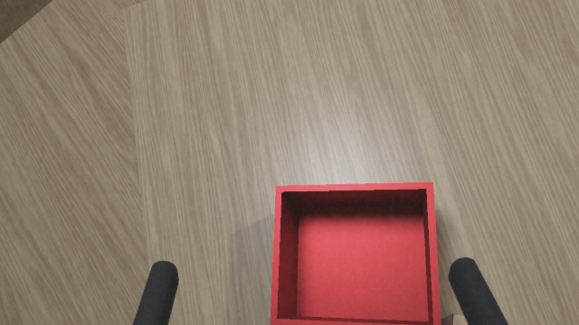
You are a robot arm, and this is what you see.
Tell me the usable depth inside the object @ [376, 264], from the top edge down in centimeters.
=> 5.3
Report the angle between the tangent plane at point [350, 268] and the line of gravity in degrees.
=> 90
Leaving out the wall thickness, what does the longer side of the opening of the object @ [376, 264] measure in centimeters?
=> 8.6
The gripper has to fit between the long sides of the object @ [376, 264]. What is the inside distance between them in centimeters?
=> 7.5
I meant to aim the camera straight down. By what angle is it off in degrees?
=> 21
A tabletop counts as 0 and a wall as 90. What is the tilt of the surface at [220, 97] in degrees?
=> 0
